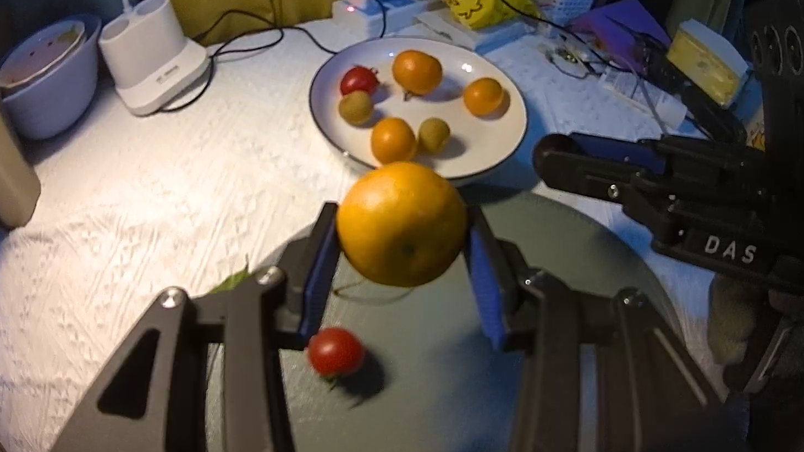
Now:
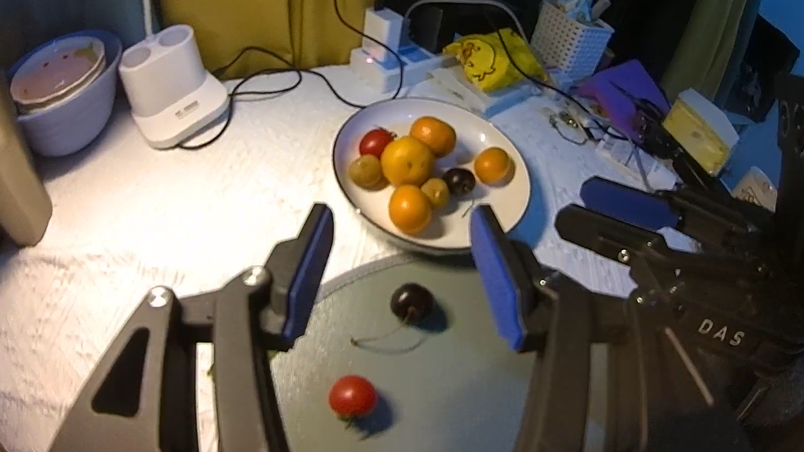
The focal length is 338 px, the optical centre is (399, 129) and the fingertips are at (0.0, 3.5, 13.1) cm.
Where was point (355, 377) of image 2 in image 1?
[336, 329]
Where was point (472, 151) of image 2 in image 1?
[460, 84]
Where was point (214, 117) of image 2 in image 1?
[194, 78]
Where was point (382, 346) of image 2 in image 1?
[367, 296]
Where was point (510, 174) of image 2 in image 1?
[504, 105]
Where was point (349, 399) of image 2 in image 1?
[330, 354]
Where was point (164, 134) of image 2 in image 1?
[145, 100]
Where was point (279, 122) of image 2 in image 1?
[259, 76]
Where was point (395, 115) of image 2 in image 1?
[376, 53]
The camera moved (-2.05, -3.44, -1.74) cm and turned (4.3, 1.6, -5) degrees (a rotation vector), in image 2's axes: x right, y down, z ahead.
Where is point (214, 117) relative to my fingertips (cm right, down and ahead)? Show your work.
In image 1: (194, 78)
Lens distortion: too large to triangulate
Depth by eye ≈ 30.1 cm
Right of the camera ≈ -18.4 cm
Down from the camera ≈ -1.1 cm
Offset = (right, down, depth) - fingertips = (-18.4, -1.1, 30.1) - (0.0, 3.5, 13.1) = (-18.4, -4.6, 17.0) cm
Between the fingers? no
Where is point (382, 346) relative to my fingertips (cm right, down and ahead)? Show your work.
In image 1: (367, 296)
Lens distortion: significant, but it mostly cancels in the depth
Corrected for the turn = (367, 296) rotated by (-4.3, -1.6, 5) degrees = (340, 325)
Disparity in x = 340 - 382 = -42 px
Pixels from centre = 340 - 399 = -59 px
Depth = (focal length · move right - pixels from centre · move ahead) / disparity = (338 · (-2.05) - (-59) · (-1.74)) / (-42) = (-692.9 - 102.66) / (-42) = -795.56 / (-42) = 18.9 cm
Right of the camera ≈ -1.1 cm
Down from the camera ≈ 14.3 cm
Offset = (right, down, depth) - fingertips = (-1.1, 14.3, 18.9) - (0.0, 3.5, 13.1) = (-1.1, 10.8, 5.8) cm
Between the fingers? no
